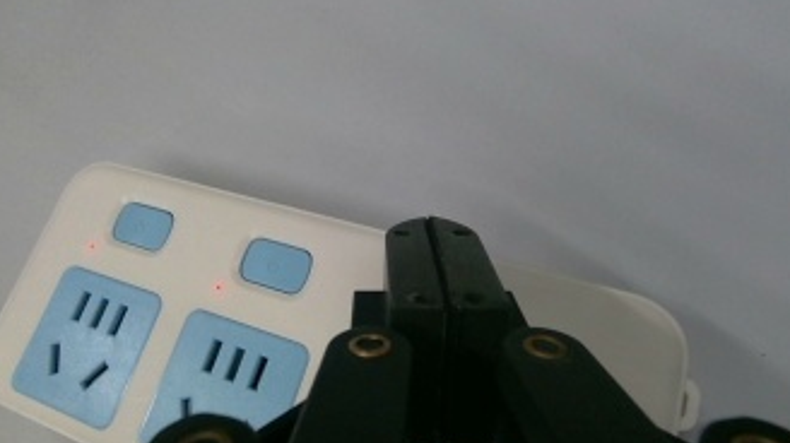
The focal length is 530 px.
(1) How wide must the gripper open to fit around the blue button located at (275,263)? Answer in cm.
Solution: That'd be about 1.1 centimeters.
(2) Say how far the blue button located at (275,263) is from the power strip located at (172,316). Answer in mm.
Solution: Close to 29 millimeters.
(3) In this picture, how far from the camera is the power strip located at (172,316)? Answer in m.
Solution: I'd say 0.128 meters.
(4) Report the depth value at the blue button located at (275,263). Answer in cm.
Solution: 12.7 centimeters.
